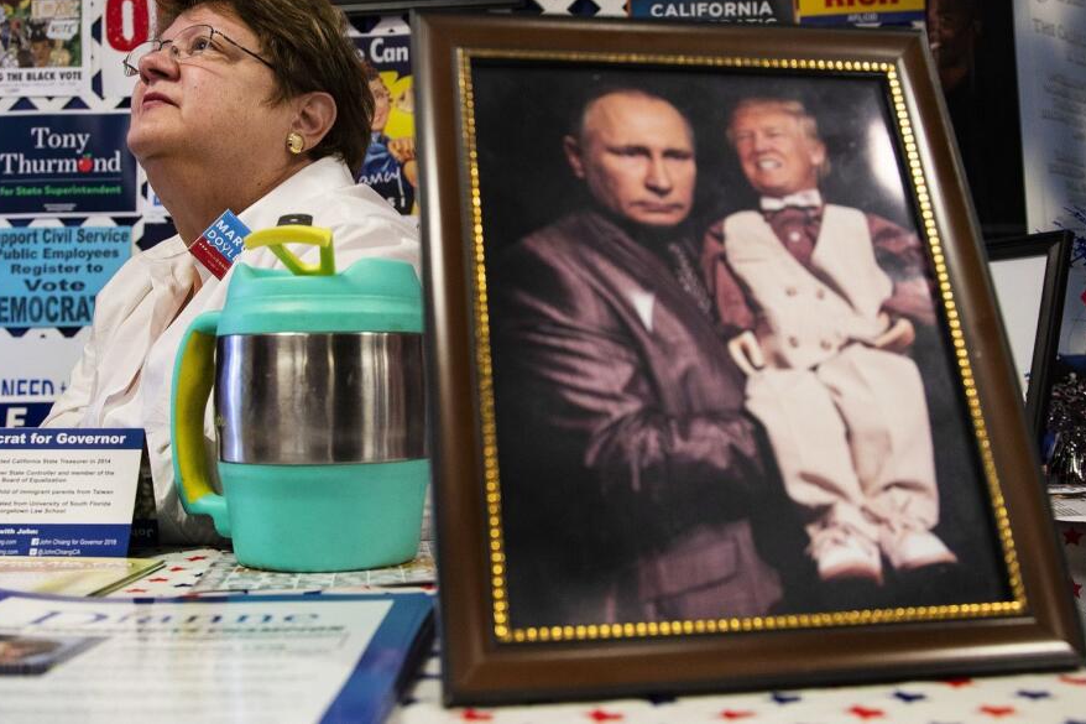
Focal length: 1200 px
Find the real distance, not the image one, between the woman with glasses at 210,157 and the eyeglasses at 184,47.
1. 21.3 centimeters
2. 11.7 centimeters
2
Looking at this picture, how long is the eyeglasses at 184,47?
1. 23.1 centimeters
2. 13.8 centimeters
2
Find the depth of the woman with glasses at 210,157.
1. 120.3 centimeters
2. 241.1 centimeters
1
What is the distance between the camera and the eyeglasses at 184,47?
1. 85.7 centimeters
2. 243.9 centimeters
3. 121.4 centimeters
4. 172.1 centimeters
3
